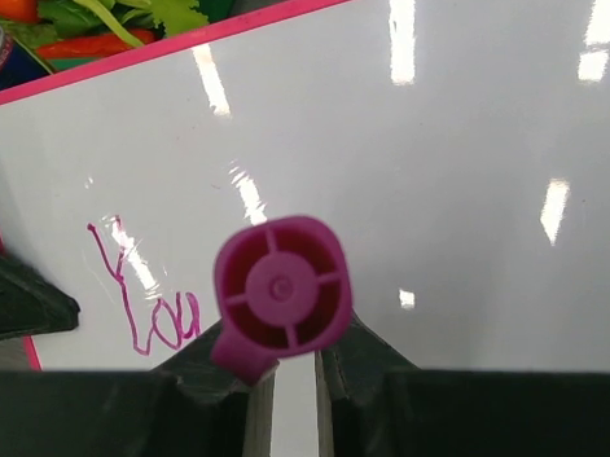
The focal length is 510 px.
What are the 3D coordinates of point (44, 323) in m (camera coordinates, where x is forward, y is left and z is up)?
(0.243, 0.126, -0.046)

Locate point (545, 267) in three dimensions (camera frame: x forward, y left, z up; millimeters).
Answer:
(162, -77, -12)

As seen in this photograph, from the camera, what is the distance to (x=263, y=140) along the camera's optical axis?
0.189m

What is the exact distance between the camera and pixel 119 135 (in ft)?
0.693

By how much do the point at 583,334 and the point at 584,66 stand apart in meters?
0.084

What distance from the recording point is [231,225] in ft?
0.667

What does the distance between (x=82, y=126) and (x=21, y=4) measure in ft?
1.061

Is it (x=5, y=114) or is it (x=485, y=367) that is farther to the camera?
(x=5, y=114)

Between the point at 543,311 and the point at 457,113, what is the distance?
0.231 feet

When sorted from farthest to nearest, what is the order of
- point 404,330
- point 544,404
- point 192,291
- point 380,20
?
point 192,291 → point 404,330 → point 380,20 → point 544,404

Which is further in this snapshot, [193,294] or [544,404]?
[193,294]

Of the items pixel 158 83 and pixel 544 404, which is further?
pixel 158 83

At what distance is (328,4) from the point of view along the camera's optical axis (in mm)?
168

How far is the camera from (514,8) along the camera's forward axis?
0.150m

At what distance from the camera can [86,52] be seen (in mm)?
440

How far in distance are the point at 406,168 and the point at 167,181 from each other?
98 mm

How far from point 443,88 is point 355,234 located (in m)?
0.058

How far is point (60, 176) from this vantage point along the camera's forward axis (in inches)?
9.04

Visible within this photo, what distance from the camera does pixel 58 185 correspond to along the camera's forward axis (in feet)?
0.758

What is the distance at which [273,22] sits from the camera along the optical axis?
0.176m

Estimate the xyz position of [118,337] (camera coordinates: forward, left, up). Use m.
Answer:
(0.239, 0.088, -0.052)

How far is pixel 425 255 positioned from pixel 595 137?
6.3cm

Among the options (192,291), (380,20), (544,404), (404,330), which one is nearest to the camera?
(544,404)
